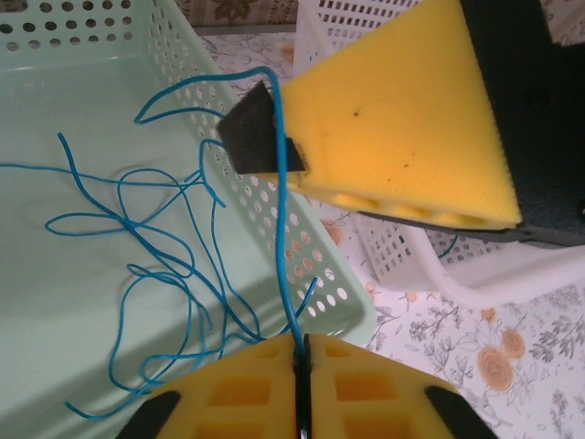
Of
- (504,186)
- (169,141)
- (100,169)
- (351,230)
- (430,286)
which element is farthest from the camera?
(351,230)

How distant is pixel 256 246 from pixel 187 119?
13.0cm

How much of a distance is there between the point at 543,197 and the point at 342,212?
0.28 m

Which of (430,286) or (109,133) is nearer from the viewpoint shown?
(430,286)

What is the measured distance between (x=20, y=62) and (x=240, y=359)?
1.118 feet

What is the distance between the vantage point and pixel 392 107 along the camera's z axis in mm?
76

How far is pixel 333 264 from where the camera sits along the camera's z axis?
0.749 feet

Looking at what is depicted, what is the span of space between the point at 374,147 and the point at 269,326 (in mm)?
222

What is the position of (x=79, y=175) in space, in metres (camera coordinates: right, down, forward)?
(-0.165, -0.034, 0.271)

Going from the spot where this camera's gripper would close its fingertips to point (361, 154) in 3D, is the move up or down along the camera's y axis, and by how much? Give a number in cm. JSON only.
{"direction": "up", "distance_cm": 4.8}

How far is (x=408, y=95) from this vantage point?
0.08 meters

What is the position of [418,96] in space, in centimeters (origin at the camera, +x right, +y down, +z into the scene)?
(2.6, -2.6, 7.6)

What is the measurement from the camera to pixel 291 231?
9.92 inches

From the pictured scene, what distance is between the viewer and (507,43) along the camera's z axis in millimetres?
74

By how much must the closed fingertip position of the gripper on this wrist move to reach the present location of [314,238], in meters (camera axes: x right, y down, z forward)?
(0.011, -0.023, 0.140)

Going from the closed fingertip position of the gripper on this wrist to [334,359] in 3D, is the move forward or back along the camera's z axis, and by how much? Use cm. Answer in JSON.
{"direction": "back", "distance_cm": 2.0}

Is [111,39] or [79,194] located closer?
[79,194]

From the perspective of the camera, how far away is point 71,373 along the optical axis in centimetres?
21.6

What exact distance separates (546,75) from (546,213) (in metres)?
0.03

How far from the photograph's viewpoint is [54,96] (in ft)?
0.96

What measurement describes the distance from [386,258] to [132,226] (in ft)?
0.66

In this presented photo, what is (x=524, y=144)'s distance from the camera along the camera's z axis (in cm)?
7.1

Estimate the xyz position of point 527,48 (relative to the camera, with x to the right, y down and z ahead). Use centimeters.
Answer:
(4.9, -3.6, 7.4)

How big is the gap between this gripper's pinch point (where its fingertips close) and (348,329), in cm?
12.7

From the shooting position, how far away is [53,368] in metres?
0.21

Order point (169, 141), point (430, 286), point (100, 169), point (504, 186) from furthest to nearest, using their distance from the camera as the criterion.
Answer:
point (169, 141)
point (100, 169)
point (430, 286)
point (504, 186)
